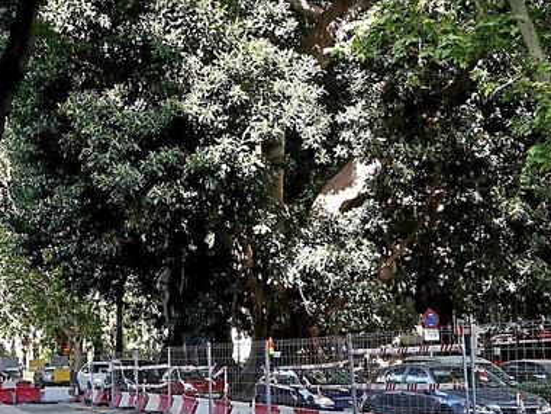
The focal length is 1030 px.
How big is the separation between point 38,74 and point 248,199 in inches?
224

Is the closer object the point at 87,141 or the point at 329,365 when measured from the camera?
the point at 329,365

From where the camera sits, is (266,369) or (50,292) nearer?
(266,369)

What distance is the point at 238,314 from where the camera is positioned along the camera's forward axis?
2681 cm

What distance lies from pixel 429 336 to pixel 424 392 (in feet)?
4.07

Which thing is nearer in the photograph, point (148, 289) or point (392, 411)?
point (392, 411)

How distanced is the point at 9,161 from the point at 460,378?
53.8 feet

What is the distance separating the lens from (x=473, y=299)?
25.2m

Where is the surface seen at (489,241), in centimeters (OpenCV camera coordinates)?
(485, 82, 2474)

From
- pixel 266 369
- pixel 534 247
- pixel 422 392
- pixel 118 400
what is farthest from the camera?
pixel 118 400

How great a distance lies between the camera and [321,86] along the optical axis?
78.5ft

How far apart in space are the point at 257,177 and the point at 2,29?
11880 mm

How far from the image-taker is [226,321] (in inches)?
1067

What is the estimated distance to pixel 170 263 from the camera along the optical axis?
25031 millimetres

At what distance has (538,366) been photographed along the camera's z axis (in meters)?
14.1

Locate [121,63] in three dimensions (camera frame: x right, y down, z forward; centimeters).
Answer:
(-341, -315, 2254)

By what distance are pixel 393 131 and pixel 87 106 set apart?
6946 millimetres

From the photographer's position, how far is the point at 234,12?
23.3m

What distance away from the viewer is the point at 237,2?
76.1 ft

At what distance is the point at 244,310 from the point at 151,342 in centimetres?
1293

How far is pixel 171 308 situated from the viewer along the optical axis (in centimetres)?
2733

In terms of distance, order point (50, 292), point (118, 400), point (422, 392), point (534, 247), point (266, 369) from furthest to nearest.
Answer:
point (50, 292)
point (118, 400)
point (534, 247)
point (266, 369)
point (422, 392)

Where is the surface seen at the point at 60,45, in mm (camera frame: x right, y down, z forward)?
(-2555, -1905, 12069)
